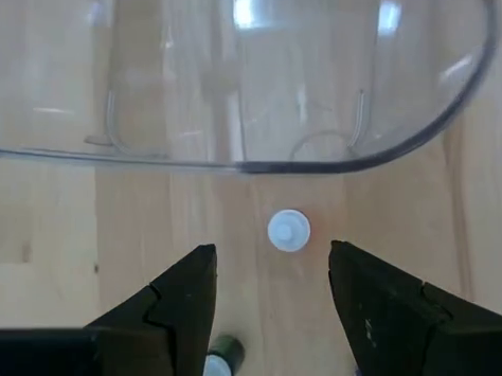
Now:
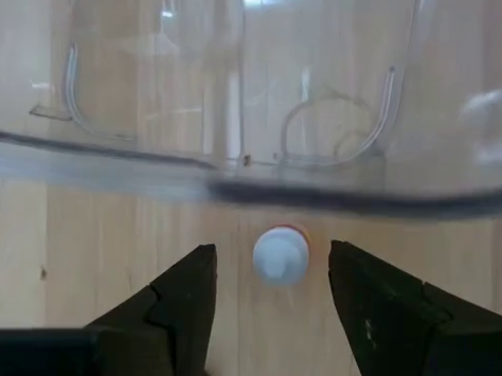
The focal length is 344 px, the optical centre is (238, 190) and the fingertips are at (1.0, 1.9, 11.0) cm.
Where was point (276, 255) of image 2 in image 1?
[284, 228]
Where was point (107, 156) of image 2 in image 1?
[141, 163]
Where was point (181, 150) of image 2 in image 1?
[201, 161]
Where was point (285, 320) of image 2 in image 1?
[296, 289]
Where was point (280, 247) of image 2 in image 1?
[287, 222]
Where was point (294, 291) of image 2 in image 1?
[303, 267]
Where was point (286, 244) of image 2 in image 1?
[292, 219]
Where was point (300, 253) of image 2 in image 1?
[303, 226]
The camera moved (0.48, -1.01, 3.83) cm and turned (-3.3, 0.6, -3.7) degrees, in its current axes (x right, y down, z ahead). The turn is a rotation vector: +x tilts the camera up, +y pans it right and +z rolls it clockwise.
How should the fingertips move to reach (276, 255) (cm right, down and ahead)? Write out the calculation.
In image 1: (284, 228)
Lens distortion: small
Without the rotation = (284, 228) rotated by (3.3, -0.6, 3.7) degrees = (278, 211)
Parallax in y = 211 - 255 = -44 px
Pixels from centre = 211 - 190 = 21 px
Depth = (focal length * move down - pixels from centre * move ahead) / parallax = (344 * (-1.01) - 21 * 3.83) / (-44) = (-347.44 - 80.43) / (-44) = -427.87 / (-44) = 9.7 cm
Right of the camera = (x - centre x) * depth / focal length = (276 - 238) * 9.7 / 344 = 1.1 cm
Down from the camera = (y - centre y) * depth / focal length = (255 - 190) * 9.7 / 344 = 1.8 cm
From the fingertips = (right, down, depth) - fingertips = (1.1, 1.8, 9.7) - (1.0, 1.9, 11.0) = (0.1, -0.1, -1.3) cm
Between the fingers? yes
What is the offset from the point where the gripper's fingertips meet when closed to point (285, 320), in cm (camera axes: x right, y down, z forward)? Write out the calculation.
In image 1: (296, 289)
Lens distortion: small
Without the rotation = (296, 289) rotated by (3.3, -0.6, 3.7) degrees = (286, 271)
Parallax in y = 271 - 320 = -49 px
Pixels from centre = 271 - 190 = 81 px
Depth = (focal length * move down - pixels from centre * move ahead) / parallax = (344 * (-1.01) - 81 * 3.83) / (-49) = (-347.44 - 310.23) / (-49) = -657.67 / (-49) = 13.4 cm
Right of the camera = (x - centre x) * depth / focal length = (285 - 238) * 13.4 / 344 = 1.8 cm
Down from the camera = (y - centre y) * depth / focal length = (320 - 190) * 13.4 / 344 = 5.1 cm
From the fingertips = (right, down, depth) - fingertips = (1.8, 5.1, 13.4) - (1.0, 1.9, 11.0) = (0.8, 3.2, 2.4) cm
Between the fingers? no
